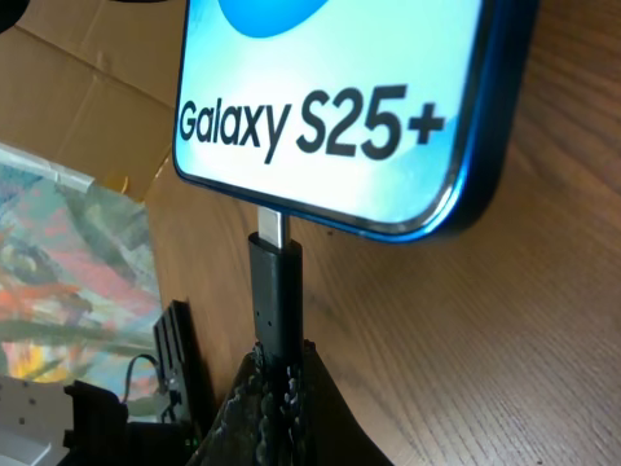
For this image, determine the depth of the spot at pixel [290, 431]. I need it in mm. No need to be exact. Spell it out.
sixty-three millimetres
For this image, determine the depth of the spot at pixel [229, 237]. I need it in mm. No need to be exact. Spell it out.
five hundred thirty-nine millimetres
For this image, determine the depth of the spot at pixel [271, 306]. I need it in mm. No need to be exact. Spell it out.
eighty-four millimetres
